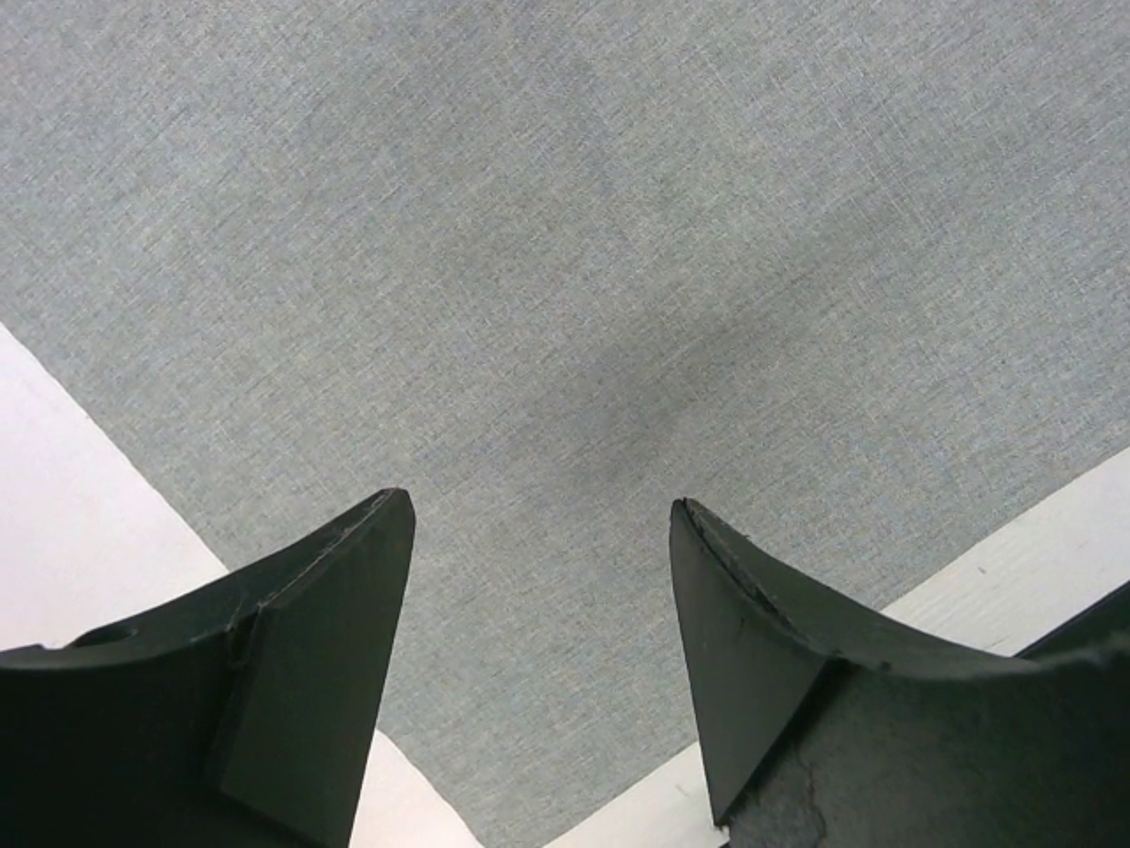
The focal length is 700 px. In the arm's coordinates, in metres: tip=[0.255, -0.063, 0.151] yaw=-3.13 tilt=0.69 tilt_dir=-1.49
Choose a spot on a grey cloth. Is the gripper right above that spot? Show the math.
Grey cloth: at (555, 269)
Spot straight below the gripper: (574, 407)
Offset right in the image ≈ -0.007 m
Offset up in the image ≈ 0.055 m
Image right, in the arm's axes = (cos(yaw), sin(yaw)) = (cos(-3.13), sin(-3.13)) = (-1.000, -0.012)
Image up, in the arm's axes = (-sin(yaw), cos(yaw)) = (0.012, -1.000)
Move = offset right · image right + offset up · image up = -0.007 · (-1.000, -0.012) + 0.055 · (0.012, -1.000) = (0.008, -0.055) m
Target = tip + move = (0.255, -0.063) + (0.008, -0.055) = (0.263, -0.118) m
Distance to move = √(0.008² + (-0.055)²) = 0.056 m
Lined up (within 0.02 m)? 0.056 ≥ 0.02, so no
